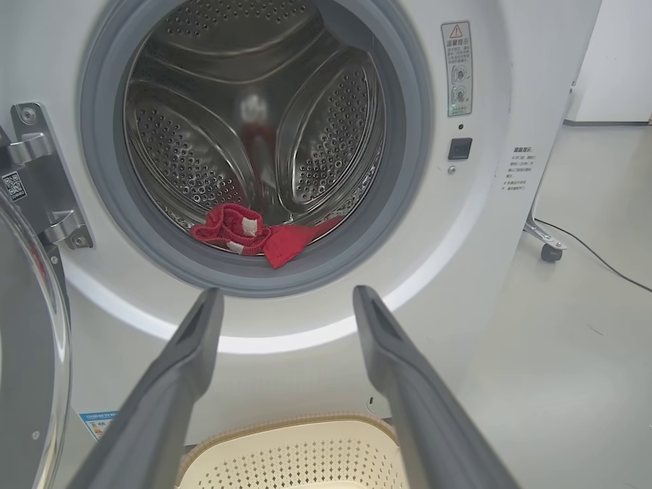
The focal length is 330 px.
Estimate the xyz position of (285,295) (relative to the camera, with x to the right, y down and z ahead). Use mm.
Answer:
(-48, 60, 395)

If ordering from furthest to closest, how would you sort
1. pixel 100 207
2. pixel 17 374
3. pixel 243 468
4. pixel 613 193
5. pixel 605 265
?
pixel 613 193 > pixel 605 265 > pixel 243 468 > pixel 100 207 > pixel 17 374

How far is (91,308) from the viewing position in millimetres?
327

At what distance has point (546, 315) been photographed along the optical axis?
84.4cm

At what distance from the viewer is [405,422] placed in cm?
6.6

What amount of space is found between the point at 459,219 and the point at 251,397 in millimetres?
347

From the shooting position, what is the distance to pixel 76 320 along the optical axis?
13.01 inches

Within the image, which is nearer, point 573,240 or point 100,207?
point 100,207

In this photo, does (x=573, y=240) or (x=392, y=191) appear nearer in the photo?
(x=392, y=191)

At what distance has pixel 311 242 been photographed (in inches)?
16.77

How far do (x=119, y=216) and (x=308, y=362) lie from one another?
0.932 ft

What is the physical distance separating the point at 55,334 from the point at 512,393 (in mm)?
711

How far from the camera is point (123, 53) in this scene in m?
0.238

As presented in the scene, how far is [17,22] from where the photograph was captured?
0.206 metres

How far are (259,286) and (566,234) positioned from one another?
4.005ft

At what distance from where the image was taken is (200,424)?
45.5cm

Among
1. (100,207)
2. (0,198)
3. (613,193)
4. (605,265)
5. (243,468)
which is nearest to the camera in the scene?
(0,198)

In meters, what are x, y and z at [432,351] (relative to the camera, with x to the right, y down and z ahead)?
(0.142, 0.144, 0.472)

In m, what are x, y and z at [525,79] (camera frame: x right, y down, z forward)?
(0.174, -0.144, 0.305)

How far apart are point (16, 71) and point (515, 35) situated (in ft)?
1.334

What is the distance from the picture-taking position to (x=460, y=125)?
0.332 m

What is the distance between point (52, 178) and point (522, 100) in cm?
42.5
